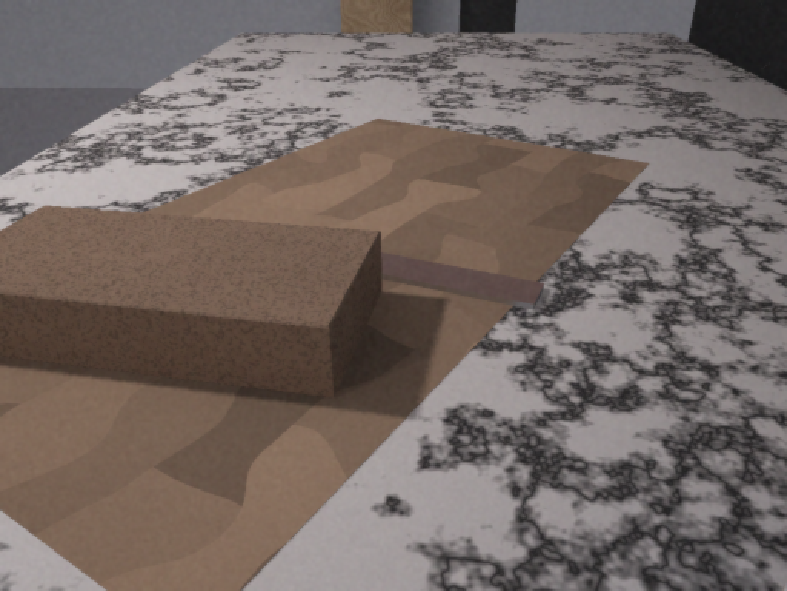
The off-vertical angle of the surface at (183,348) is 0 deg.
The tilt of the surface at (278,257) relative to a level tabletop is 0 deg.
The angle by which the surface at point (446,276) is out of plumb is 90 deg.
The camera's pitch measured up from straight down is 60 deg.
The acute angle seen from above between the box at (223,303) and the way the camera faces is 78 deg.
